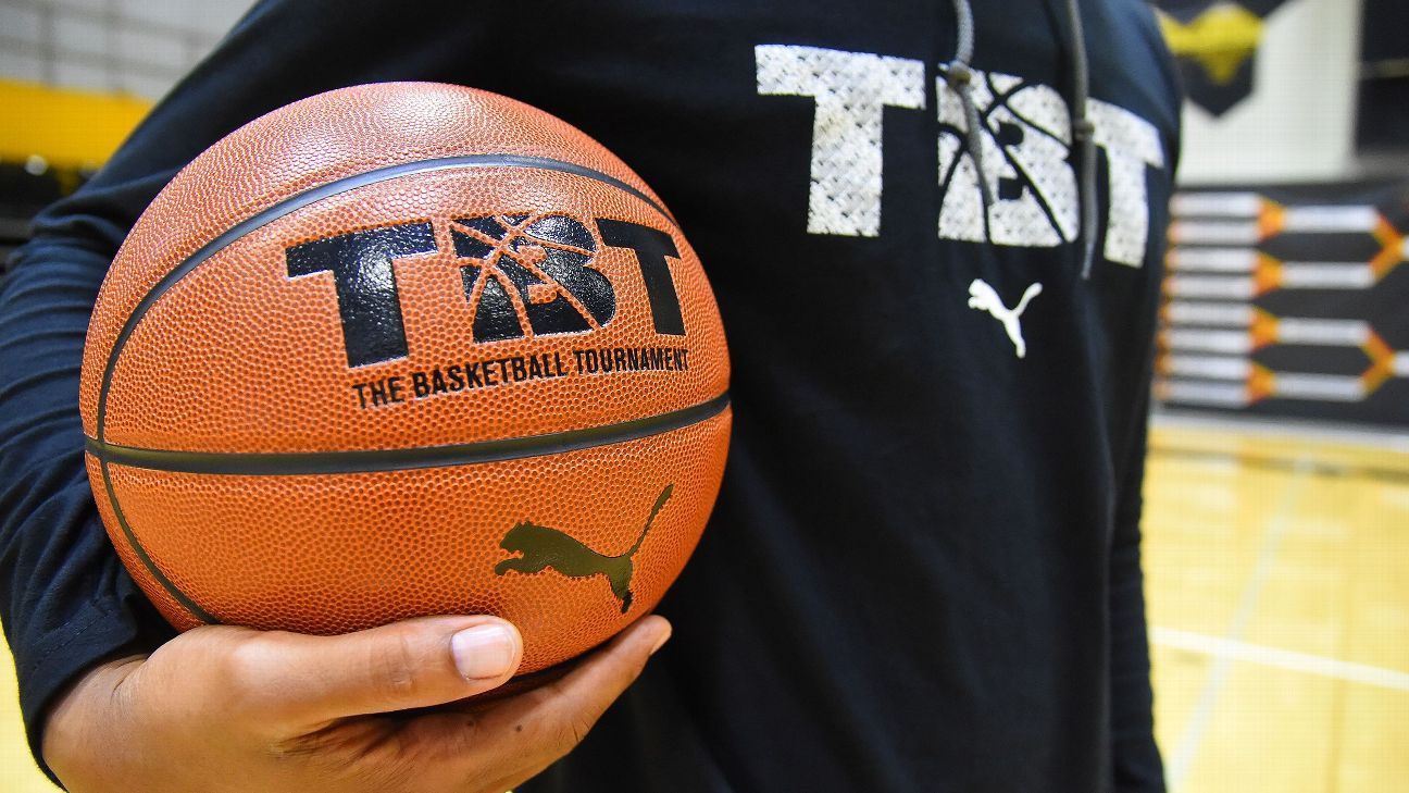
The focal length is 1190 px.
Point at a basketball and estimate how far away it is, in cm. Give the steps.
Location: (408, 376)
Endpoints: (86, 366), (723, 388)
Apparent size = sqrt((723 - 86)**2 + (388 - 366)**2) = 637 px
Physical size ~ 24.0 cm
Depth = focal length * physical size / apparent size = 1190 * 24.0 / 637 = 44.8 cm
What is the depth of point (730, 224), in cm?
58.2
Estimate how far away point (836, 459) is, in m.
0.586
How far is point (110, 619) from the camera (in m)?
0.455
